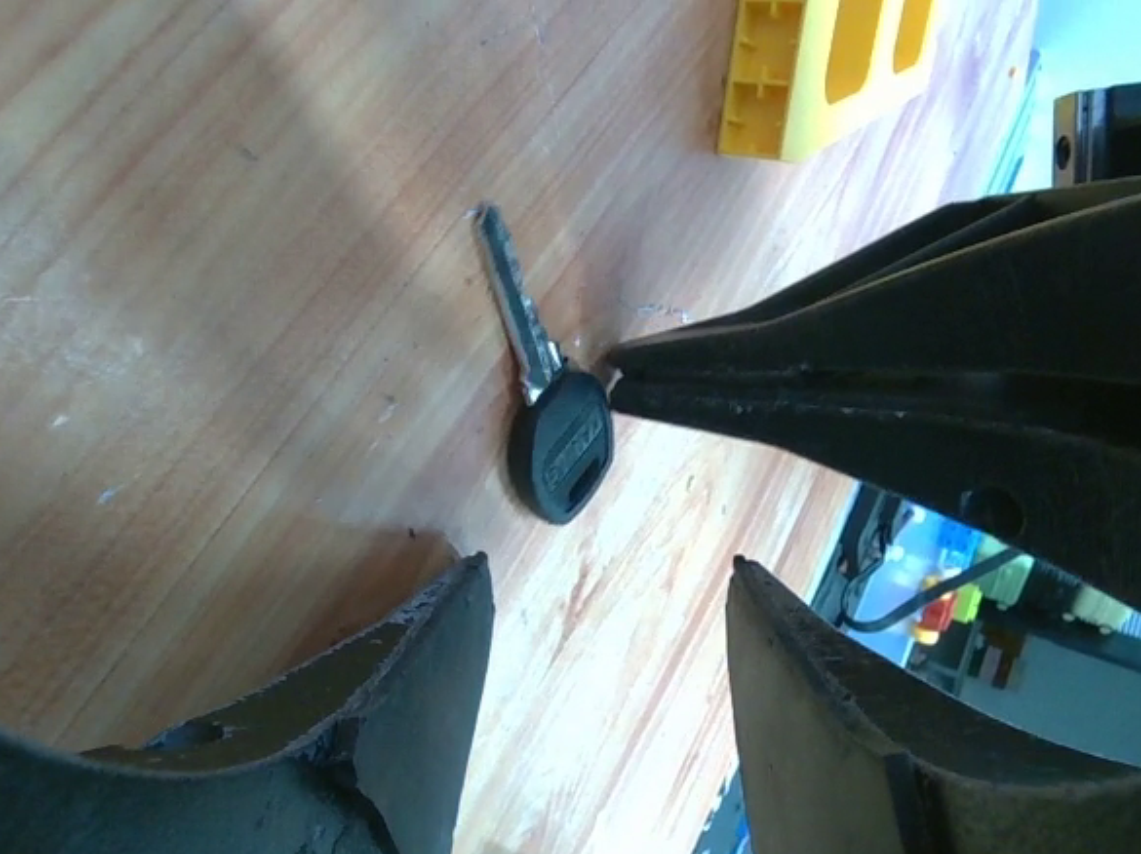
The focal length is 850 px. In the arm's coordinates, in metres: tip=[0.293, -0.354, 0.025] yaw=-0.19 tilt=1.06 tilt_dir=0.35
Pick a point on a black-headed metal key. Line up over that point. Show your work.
Black-headed metal key: pixel (562, 422)
Spot straight below the gripper: (509, 539)
Error right in the image ≈ 0.010 m
Error up in the image ≈ 0.022 m
Image right, in the arm's axes = (cos(yaw), sin(yaw)) = (cos(-0.19), sin(-0.19)) = (0.982, -0.189)
Image up, in the arm's axes = (-sin(yaw), cos(yaw)) = (0.189, 0.982)
Move = error right * image right + error up * image up = 0.010 * (0.982, -0.189) + 0.022 * (0.189, 0.982) = (0.014, 0.020) m
New position = tip + move = (0.293, -0.354) + (0.014, 0.020) = (0.307, -0.334) m
Length of the move = sqrt(0.014^2 + 0.020^2) = 0.024 m
Lined up to begin with (within 0.02 m)? 0.024 >= 0.02, so no
